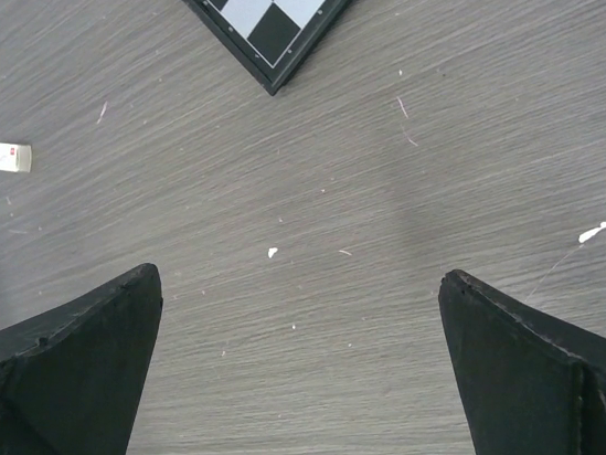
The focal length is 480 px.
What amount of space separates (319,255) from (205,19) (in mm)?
215

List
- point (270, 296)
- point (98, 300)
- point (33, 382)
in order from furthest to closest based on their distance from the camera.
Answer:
1. point (270, 296)
2. point (98, 300)
3. point (33, 382)

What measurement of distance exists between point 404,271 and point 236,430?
21.1 cm

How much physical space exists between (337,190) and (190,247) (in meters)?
0.15

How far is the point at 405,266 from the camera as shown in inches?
13.43

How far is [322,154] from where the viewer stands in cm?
36.8

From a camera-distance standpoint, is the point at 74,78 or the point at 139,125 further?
the point at 74,78

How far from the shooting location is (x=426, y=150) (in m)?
0.33

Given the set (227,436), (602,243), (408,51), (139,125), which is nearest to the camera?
(602,243)

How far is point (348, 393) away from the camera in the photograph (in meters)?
0.37

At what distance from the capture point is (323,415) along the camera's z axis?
1.240ft

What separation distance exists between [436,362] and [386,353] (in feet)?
0.12

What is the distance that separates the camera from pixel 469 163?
317mm

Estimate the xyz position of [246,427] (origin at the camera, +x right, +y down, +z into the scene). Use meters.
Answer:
(-0.048, 0.173, 0.414)

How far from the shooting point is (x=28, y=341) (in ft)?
0.28

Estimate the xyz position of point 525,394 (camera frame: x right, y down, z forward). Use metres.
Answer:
(0.043, 0.032, 0.091)

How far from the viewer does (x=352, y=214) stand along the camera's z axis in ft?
1.18

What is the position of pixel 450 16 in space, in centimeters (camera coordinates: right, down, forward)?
(10.0, -14.3, 31.8)

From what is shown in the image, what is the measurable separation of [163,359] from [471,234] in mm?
306

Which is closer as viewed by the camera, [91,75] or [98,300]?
[98,300]

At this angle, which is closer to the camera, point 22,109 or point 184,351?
point 184,351

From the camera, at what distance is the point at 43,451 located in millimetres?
85

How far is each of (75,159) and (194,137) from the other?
0.536 ft
